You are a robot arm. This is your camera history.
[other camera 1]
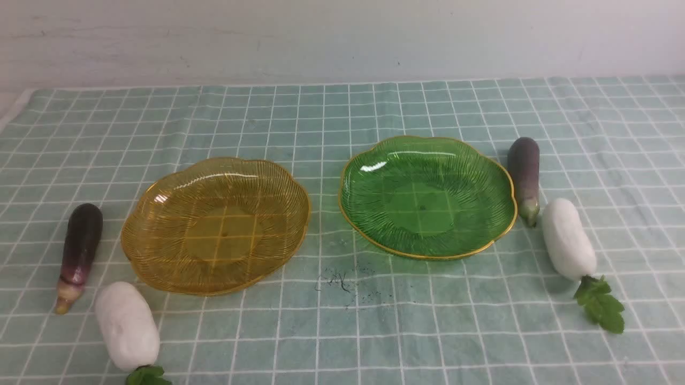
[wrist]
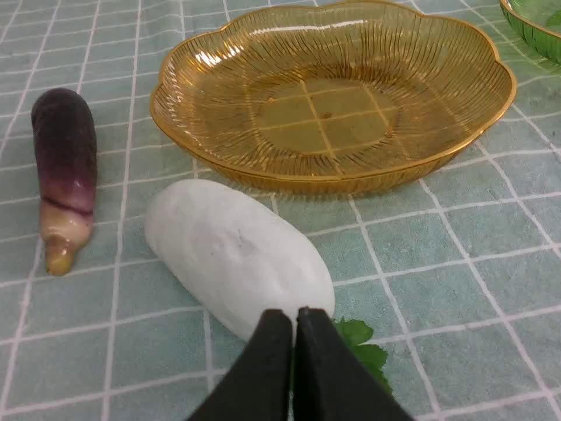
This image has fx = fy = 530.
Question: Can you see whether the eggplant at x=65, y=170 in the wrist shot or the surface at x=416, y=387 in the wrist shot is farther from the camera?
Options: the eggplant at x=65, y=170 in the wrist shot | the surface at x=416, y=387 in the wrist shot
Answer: the eggplant at x=65, y=170 in the wrist shot

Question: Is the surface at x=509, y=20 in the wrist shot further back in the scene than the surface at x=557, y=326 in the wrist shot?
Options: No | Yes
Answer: Yes

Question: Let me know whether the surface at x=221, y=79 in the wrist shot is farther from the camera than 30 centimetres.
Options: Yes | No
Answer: Yes

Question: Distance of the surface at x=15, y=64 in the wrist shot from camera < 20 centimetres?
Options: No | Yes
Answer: No

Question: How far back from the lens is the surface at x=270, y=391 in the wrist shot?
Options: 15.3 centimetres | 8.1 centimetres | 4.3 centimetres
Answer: 8.1 centimetres

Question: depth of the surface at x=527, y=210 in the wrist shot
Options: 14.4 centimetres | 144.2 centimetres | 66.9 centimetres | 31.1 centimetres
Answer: 31.1 centimetres

